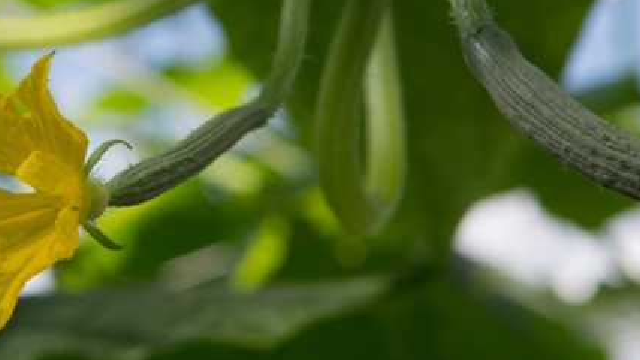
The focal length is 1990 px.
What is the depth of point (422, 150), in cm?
42.8
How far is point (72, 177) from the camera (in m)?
0.271
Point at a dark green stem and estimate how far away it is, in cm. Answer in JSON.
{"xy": [242, 114], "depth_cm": 28.4}
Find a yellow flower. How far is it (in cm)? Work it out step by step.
Location: (0, 212)
Edges: (0, 329), (42, 57)
Span in pixels = √((42 − 0)² + (329 − 57)²) = 275 px
True span ≈ 3.8 cm
Distance = focal length × true span / span in pixels = 1990 × 3.8 / 275 = 27.5 cm
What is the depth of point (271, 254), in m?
0.564
